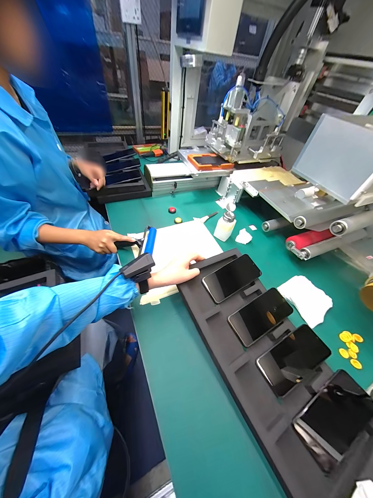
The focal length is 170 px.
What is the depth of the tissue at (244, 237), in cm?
66.1
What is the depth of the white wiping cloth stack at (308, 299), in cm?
52.8
